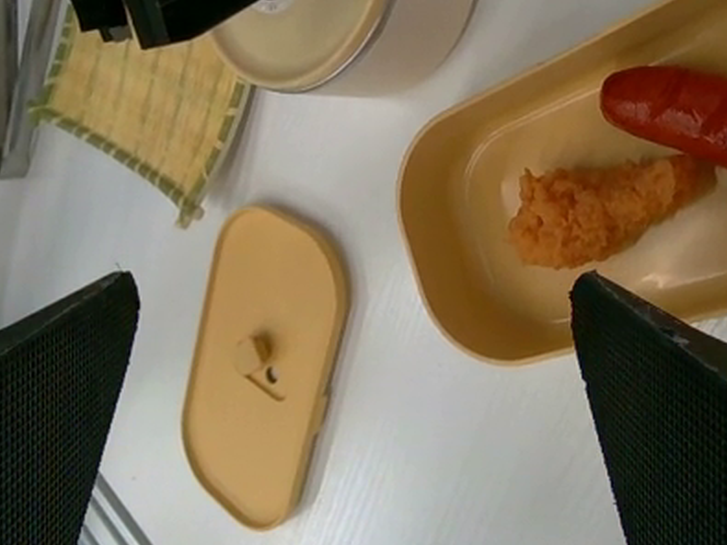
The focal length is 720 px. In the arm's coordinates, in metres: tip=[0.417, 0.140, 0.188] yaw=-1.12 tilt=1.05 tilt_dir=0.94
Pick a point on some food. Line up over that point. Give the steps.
Food: pixel (713, 116)
Where the gripper would land: (598, 244)
Error right in the image ≈ 0.038 m
Error up in the image ≈ 0.044 m
Image right, in the arm's axes = (cos(yaw), sin(yaw)) = (cos(-1.12), sin(-1.12)) = (0.436, -0.900)
Image up, in the arm's axes = (-sin(yaw), cos(yaw)) = (0.900, 0.436)
Move = error right × image right + error up × image up = 0.038 × (0.436, -0.900) + 0.044 × (0.900, 0.436) = (0.056, -0.015) m
Target = tip + move = (0.417, 0.140) + (0.056, -0.015) = (0.473, 0.125) m
Length of the move = √(0.056² + (-0.015)²) = 0.058 m
Lined up already (within 0.02 m)? 0.058 ≥ 0.02, so no
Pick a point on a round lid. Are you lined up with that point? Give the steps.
Round lid: pixel (300, 34)
Where the gripper would land: (598, 244)
Error right in the image ≈ -0.111 m
Error up in the image ≈ 0.083 m
Image right, in the arm's axes = (cos(yaw), sin(yaw)) = (cos(-1.12), sin(-1.12)) = (0.436, -0.900)
Image up, in the arm's axes = (-sin(yaw), cos(yaw)) = (0.900, 0.436)
Move = error right × image right + error up × image up = -0.111 × (0.436, -0.900) + 0.083 × (0.900, 0.436) = (0.026, 0.136) m
Target = tip + move = (0.417, 0.140) + (0.026, 0.136) = (0.443, 0.276) m
Length of the move = √(0.026² + 0.136²) = 0.138 m
Lined up (within 0.02 m)? 0.138 ≥ 0.02, so no
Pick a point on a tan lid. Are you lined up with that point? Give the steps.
Tan lid: pixel (276, 301)
Where the gripper would land: (598, 244)
Error right in the image ≈ -0.195 m
Error up in the image ≈ -0.045 m
Image right, in the arm's axes = (cos(yaw), sin(yaw)) = (cos(-1.12), sin(-1.12)) = (0.436, -0.900)
Image up, in the arm's axes = (-sin(yaw), cos(yaw)) = (0.900, 0.436)
Move = error right × image right + error up × image up = -0.195 × (0.436, -0.900) + (-0.045) × (0.900, 0.436) = (-0.126, 0.156) m
Target = tip + move = (0.417, 0.140) + (-0.126, 0.156) = (0.291, 0.296) m
Length of the move = √((-0.126)² + 0.156²) = 0.201 m
Lined up (within 0.02 m)? 0.201 ≥ 0.02, so no
